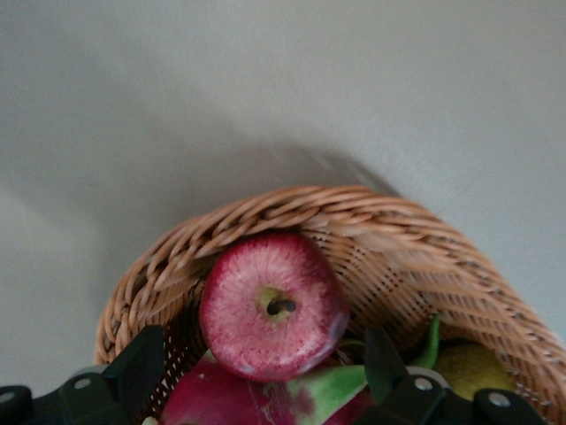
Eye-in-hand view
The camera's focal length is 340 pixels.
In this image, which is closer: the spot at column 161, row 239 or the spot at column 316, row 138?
The spot at column 161, row 239.

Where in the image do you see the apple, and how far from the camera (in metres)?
column 272, row 305, 0.154 meters

